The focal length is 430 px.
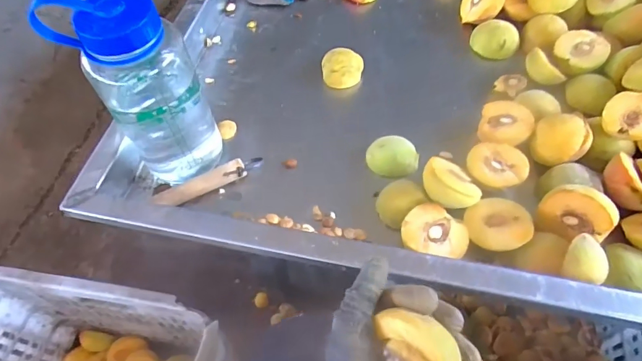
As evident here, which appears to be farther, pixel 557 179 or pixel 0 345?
pixel 0 345

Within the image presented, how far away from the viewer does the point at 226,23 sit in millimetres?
659

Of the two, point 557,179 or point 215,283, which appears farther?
point 215,283

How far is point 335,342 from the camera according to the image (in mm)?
301

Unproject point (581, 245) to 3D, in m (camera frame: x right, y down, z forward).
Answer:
(0.232, 0.058, 0.388)

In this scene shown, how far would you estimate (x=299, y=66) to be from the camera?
1.991 feet

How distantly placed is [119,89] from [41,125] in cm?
87.5

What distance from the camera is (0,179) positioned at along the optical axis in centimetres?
103.9

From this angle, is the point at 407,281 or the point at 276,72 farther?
the point at 276,72

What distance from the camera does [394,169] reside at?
498 millimetres

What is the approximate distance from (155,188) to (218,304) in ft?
1.341

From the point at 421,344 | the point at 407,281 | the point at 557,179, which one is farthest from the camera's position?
the point at 557,179

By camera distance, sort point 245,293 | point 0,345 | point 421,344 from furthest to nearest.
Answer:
point 245,293 → point 0,345 → point 421,344

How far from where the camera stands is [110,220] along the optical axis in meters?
0.429

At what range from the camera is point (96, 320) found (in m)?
0.721

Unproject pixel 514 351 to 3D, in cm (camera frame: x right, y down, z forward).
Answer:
(28.5, 25.2, 63.9)

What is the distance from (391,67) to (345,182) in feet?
0.683

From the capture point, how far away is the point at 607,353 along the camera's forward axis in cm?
64.3

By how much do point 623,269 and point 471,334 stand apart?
0.279 metres

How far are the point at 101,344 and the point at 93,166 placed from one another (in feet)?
1.433

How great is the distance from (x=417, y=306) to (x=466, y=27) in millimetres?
502

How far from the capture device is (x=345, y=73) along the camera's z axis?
57.5cm

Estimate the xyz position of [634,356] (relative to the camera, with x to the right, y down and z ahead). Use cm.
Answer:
(42.1, 23.6, 58.3)
